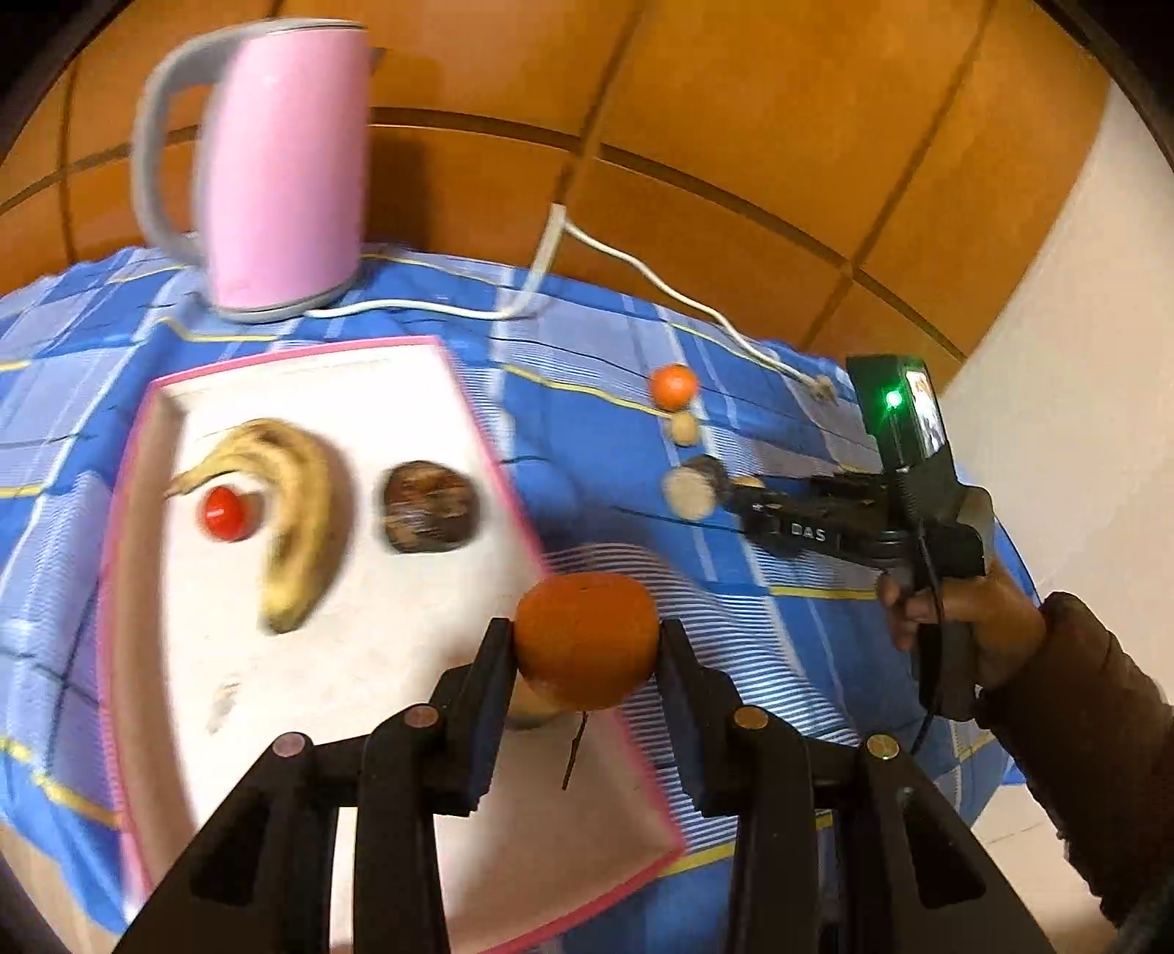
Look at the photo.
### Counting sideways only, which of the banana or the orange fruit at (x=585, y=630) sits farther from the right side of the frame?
the banana

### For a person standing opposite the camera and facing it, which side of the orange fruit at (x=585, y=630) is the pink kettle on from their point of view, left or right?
right

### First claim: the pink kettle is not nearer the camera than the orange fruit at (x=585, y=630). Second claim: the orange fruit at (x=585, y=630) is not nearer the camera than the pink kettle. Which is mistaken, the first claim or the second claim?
the second claim

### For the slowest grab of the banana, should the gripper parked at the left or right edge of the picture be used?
right

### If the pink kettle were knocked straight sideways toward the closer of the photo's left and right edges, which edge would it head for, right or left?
left

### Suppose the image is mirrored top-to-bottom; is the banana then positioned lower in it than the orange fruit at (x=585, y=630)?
yes

